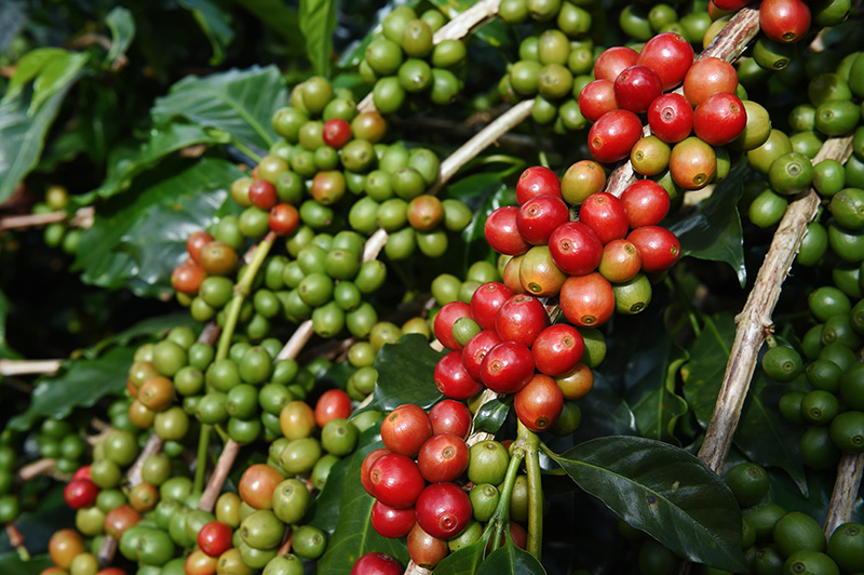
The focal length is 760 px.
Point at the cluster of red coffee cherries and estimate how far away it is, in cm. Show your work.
Position in the image: (420, 478)
Edges: (416, 562), (424, 413)
Span in pixels = √((424 − 416)² + (562 − 413)²) = 149 px
Real span ≈ 4.0 cm
Depth = focal length × real span ÷ span in pixels = 760 × 4.0 ÷ 149 = 20.4 cm
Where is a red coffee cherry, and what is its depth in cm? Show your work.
Position in the image: (443, 510)
Edges: (417, 522), (469, 498)
Span in pixels = √((469 − 417)² + (522 − 498)²) = 57 px
Real span ≈ 1.5 cm
Depth = focal length × real span ÷ span in pixels = 760 × 1.5 ÷ 57 = 20.0 cm
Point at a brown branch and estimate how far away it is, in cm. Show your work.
Position in the image: (760, 315)
Edges: (705, 460), (828, 139)
Span in pixels = √((828 − 705)² + (460 − 139)²) = 344 px
Real span ≈ 10.8 cm
Depth = focal length × real span ÷ span in pixels = 760 × 10.8 ÷ 344 = 23.9 cm
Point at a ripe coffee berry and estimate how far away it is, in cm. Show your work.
Position in the image: (539, 403)
Edges: (530, 429), (548, 376)
Span in pixels = √((548 − 530)² + (429 − 376)²) = 56 px
Real span ≈ 1.5 cm
Depth = focal length × real span ÷ span in pixels = 760 × 1.5 ÷ 56 = 20.4 cm
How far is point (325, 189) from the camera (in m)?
0.306
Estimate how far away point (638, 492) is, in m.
0.206
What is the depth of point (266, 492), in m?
0.265
